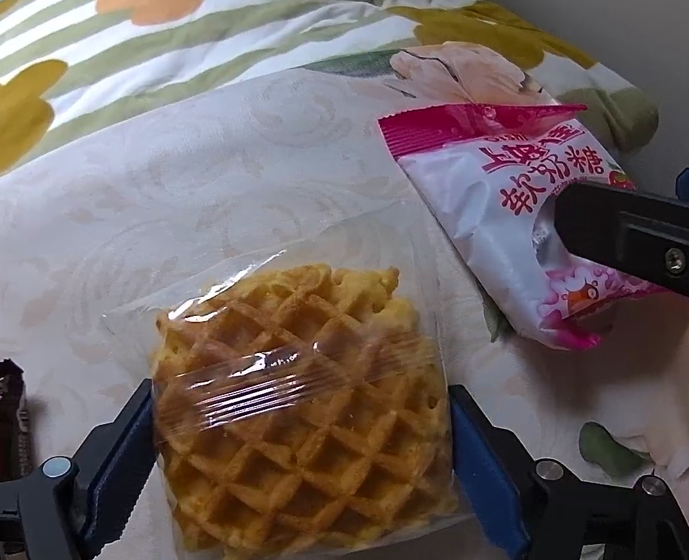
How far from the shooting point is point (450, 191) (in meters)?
0.14

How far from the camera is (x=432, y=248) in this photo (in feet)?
0.49

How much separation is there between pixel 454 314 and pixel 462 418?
50mm

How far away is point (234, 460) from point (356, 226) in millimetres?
95

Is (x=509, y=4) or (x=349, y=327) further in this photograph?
(x=509, y=4)

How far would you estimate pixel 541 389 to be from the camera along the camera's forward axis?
0.430 feet

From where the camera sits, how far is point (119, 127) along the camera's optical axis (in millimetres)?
164

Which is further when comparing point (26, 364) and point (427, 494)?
point (26, 364)

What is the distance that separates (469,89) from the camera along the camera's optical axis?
0.606 feet

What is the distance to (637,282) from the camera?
119 mm

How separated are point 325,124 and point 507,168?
80mm

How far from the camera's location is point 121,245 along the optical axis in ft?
0.46

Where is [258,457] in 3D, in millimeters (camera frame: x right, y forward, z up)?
(-20, 89, -43)

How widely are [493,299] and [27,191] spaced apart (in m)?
0.21

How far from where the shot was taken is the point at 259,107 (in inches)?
6.72

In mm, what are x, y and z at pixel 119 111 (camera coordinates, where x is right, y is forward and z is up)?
(-270, 405, 209)

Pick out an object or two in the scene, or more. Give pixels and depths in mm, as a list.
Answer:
- waffle pack [299, 437]: 92 mm

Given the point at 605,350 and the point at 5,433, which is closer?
the point at 5,433
